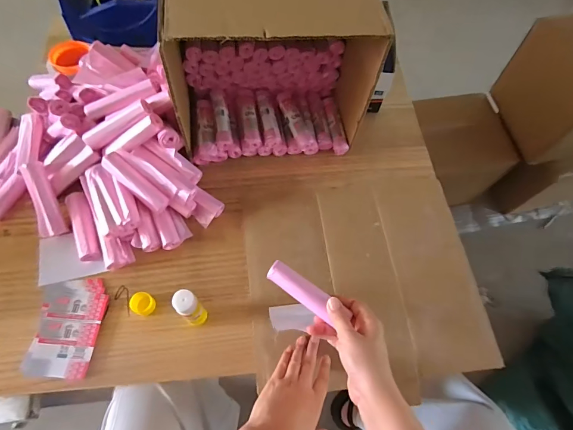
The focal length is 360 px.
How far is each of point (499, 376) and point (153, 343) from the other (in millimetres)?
912

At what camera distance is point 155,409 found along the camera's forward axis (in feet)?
1.623

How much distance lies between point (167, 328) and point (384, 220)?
39.2 cm

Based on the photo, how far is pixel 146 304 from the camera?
53.2 centimetres

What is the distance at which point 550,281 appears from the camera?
95.9 centimetres

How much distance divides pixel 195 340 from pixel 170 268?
0.389 feet

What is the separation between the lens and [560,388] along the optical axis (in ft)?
2.883

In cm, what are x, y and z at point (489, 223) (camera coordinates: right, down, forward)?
(67.9, 2.7, 119.9)

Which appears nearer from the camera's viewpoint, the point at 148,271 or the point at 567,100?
the point at 148,271

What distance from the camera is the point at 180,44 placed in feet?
1.937

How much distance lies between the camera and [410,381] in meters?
0.519

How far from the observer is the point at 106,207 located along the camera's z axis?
555mm

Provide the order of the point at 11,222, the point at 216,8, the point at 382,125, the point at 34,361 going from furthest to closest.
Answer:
1. the point at 382,125
2. the point at 11,222
3. the point at 34,361
4. the point at 216,8

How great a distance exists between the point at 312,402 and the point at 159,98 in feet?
1.630

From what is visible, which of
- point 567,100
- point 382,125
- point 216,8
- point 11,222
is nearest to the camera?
point 216,8

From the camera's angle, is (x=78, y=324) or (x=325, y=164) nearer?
(x=78, y=324)

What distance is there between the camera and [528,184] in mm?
1089

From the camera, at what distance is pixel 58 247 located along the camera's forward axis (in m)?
0.574

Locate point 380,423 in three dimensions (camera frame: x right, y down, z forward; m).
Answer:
(0.092, 0.205, 0.352)

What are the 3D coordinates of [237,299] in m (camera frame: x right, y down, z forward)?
(-0.076, 0.131, 0.559)

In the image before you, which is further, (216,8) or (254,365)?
(254,365)

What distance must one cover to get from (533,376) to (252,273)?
2.747 ft

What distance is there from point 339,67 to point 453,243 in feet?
1.234
